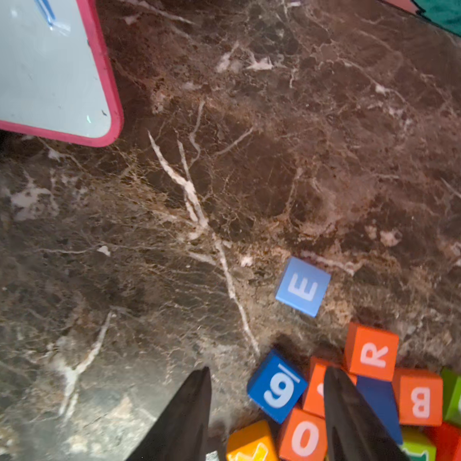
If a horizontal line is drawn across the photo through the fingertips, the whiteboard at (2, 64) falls above it.
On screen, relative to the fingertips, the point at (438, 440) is lower.
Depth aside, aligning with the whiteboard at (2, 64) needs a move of 14 cm to the left and 10 cm up.
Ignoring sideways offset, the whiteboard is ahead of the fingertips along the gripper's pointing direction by 10 cm.
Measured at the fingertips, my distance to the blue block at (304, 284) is 9 cm.
